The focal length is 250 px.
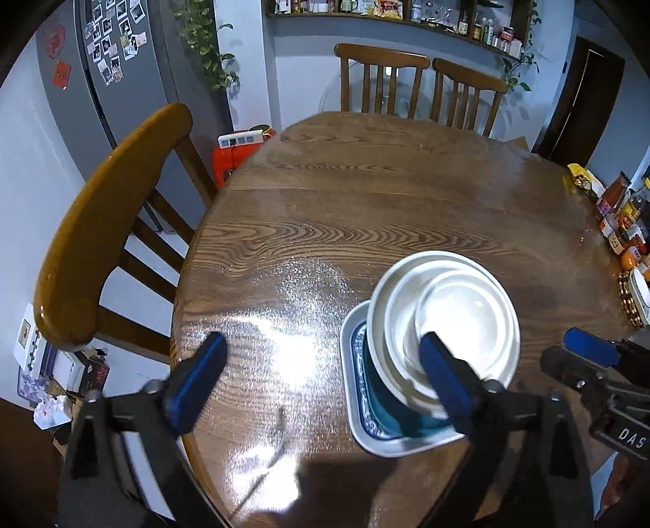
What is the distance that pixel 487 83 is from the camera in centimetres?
77.1

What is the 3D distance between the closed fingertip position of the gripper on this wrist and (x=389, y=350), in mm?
58

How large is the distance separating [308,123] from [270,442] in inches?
22.09

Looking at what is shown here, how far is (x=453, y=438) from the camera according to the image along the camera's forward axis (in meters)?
0.158

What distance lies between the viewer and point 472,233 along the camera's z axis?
31.2cm

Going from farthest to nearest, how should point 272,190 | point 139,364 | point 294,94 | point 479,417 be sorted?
point 294,94
point 139,364
point 272,190
point 479,417

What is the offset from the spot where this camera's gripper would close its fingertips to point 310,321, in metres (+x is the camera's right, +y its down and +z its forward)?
(-0.016, 0.021, 0.112)

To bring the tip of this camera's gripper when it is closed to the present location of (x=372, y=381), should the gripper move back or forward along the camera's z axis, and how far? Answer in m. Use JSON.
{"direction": "forward", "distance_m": 0.059}

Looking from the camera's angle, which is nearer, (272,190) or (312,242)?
(312,242)

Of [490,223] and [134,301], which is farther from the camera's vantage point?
[134,301]

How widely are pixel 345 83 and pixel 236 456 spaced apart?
1242 mm

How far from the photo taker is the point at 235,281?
0.267 meters

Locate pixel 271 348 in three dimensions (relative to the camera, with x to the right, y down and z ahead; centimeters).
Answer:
(-5.2, 8.0, 22.5)

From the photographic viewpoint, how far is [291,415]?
0.191 meters

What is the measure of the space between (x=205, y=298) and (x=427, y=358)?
236 millimetres

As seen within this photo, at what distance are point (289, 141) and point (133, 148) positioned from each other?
28.9cm

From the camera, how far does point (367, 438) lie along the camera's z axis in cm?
16.5

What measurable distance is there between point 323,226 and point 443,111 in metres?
1.182

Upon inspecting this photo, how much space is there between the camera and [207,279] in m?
0.267

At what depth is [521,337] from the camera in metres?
0.224

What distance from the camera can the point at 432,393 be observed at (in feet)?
0.471

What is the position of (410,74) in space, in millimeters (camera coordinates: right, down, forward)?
(406, -927, 898)

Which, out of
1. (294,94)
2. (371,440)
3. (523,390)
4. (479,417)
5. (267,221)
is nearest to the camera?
(479,417)

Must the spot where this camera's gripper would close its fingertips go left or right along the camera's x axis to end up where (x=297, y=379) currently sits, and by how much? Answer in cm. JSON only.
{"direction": "left", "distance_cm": 2.6}

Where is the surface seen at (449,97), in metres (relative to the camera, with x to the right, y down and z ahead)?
(0.625, -0.855, 0.942)

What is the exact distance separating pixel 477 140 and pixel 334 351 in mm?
612
